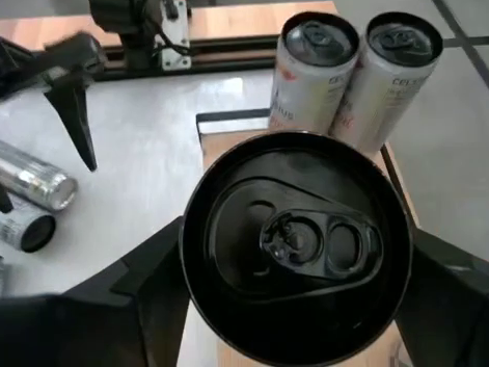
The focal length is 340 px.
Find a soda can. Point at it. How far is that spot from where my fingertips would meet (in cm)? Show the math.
Where the fingertips would meet: pixel (285, 236), depth: about 10.9 cm
Soda can: pixel (319, 38), depth: about 23.3 cm
Forward = object depth - fingertip depth = 23.3 - 10.9 = 12.4 cm
Right of the fingertips: about 3.5 cm
Down from the fingertips: about -11.5 cm
Straight-line distance = sqrt(forward^2 + right^2 + down^2) = sqrt(12.4^2 + 3.5^2 + (-11.5)^2) = 17.3 cm
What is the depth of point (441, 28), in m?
1.988
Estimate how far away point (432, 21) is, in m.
2.020
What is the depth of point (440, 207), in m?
1.427
